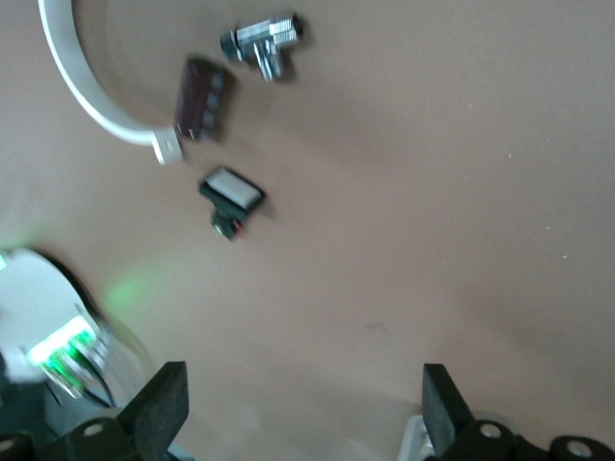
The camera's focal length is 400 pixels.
### Estimate the distance from the camera to the metal fitting at [262, 41].
10.8 inches.

### what sideways move puts the gripper in line with the metal fitting at [262, 41]?
Left: 1.4 inches.

### Needed: the hand-frame displacement taking the fingertips to the white curved strip at [79, 80].
Left: 8.6 inches / up: 7.2 inches / forward: 8.4 inches.

